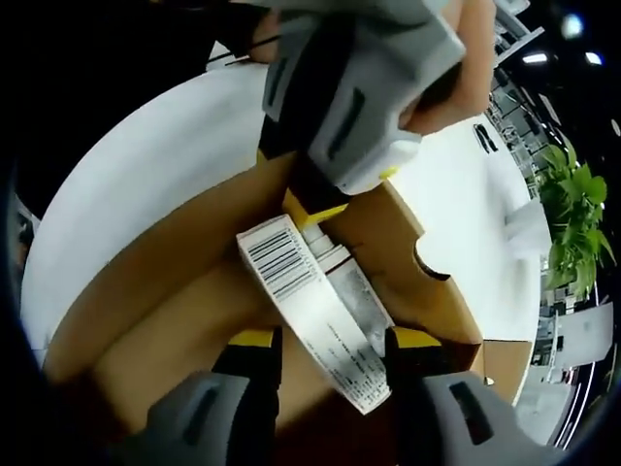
Tell me how far into the scene the packet at <310, 301> sits, measured from the camera. Give it in cm. Reply in plain English. -> The camera sees the packet at <310, 301> at a depth of 8.9 cm.
How far back from the lens is the box at <407, 244>? Give it in cm. Reply in plain English. -> The depth at the box at <407, 244> is 10.3 cm.
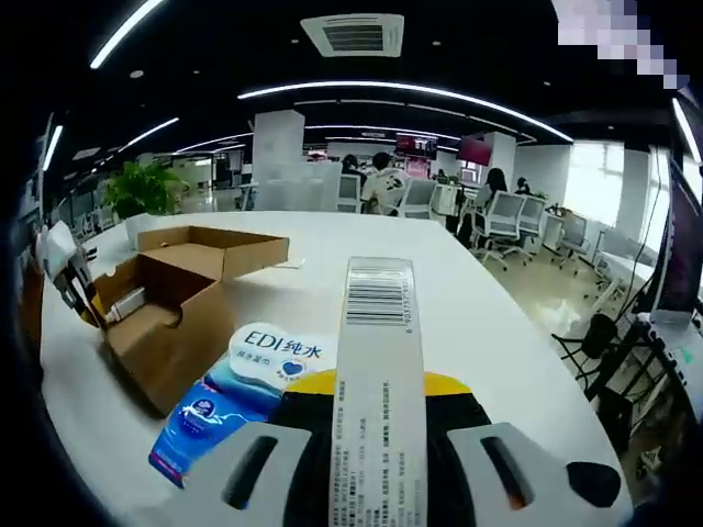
Tell me how far into the scene the barcode at <375, 299> sits, measured from the camera. Give it in cm. Reply in plain English. -> The camera sees the barcode at <375, 299> at a depth of 8.7 cm.
How far back from the lens is the white desk at <439, 307>? Give it in cm. Reply in plain English. -> The depth at the white desk at <439, 307> is 38.3 cm.
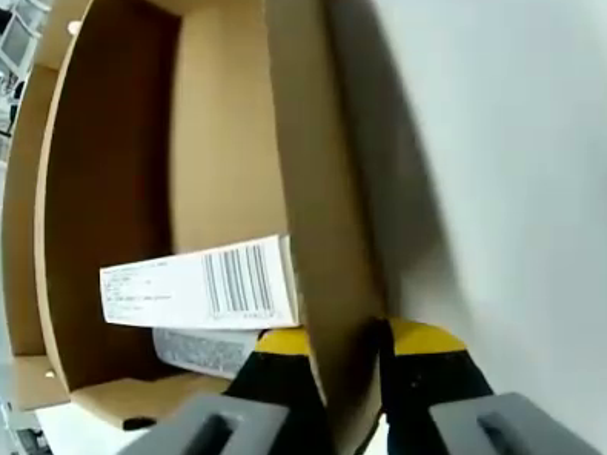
Tell me how far into the scene the brown cardboard shoe box at <222, 83> sits, measured from the camera. Give it in cm. Reply in plain English. -> The camera sees the brown cardboard shoe box at <222, 83> at a depth of 20.0 cm.
How far back from the lens is the spot at pixel <589, 237>? Give it in cm. Reply in plain English. -> The depth at the spot at pixel <589, 237> is 10.5 cm.
